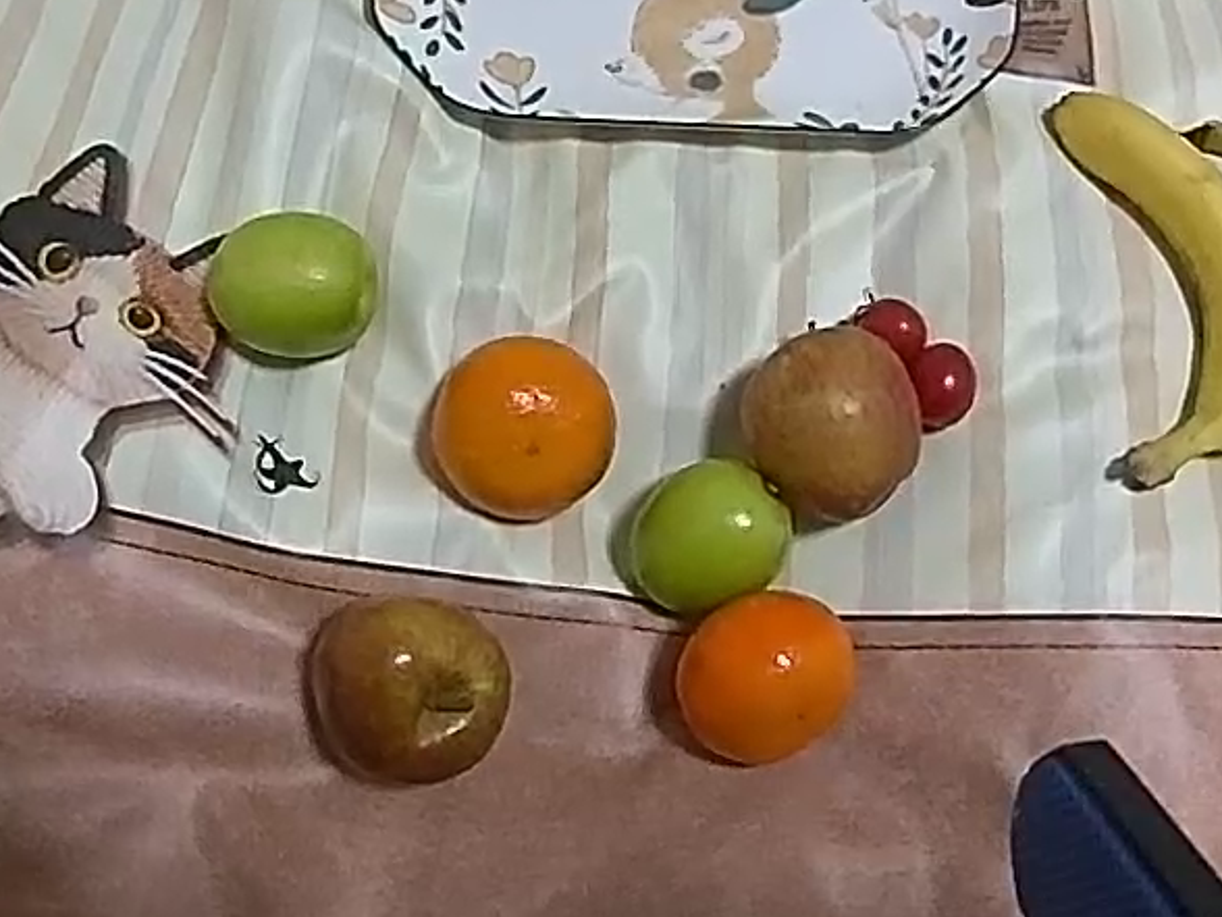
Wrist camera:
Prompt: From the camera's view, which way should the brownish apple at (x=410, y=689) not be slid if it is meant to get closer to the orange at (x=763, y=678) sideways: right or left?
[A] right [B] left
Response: B

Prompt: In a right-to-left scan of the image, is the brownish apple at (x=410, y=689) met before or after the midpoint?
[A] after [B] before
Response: A

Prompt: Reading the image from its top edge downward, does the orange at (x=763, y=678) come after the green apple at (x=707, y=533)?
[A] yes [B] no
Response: A

